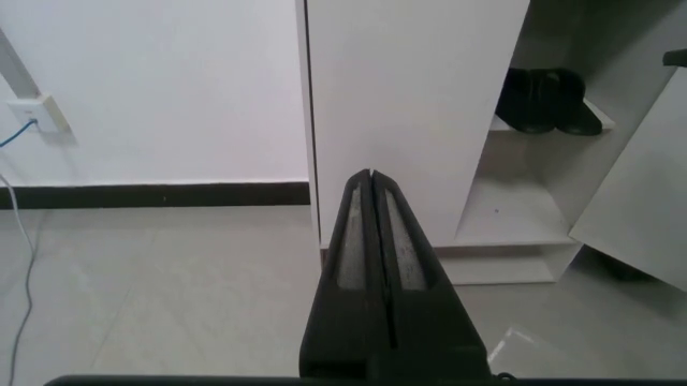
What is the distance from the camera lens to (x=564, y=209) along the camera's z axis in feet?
1.828

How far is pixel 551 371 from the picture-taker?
1.683 feet

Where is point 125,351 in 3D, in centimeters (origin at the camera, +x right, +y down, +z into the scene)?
(-33.2, 23.4, 52.8)

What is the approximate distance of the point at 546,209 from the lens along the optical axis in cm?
57.0

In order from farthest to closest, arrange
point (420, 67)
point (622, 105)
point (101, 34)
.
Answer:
point (101, 34) > point (622, 105) > point (420, 67)

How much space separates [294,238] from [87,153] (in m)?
0.418

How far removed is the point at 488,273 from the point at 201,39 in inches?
24.34

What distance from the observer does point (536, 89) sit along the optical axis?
0.481 m

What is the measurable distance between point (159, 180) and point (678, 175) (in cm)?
80.4

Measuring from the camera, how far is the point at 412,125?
39.2 centimetres

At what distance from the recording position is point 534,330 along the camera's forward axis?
559mm

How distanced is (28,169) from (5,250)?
0.158 metres

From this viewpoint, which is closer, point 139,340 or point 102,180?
point 139,340

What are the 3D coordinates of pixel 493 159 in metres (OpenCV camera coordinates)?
(0.285, -0.074, 0.655)

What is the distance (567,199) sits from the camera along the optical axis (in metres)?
0.547

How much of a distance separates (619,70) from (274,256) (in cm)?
59.2

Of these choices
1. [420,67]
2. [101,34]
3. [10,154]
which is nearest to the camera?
[420,67]

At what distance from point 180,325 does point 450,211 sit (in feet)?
1.494

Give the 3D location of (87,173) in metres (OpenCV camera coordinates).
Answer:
(-0.495, -0.049, 0.672)

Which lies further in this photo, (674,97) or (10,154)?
(10,154)

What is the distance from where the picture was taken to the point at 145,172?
2.212 feet

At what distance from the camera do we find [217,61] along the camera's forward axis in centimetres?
55.4

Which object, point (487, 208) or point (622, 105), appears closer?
point (622, 105)
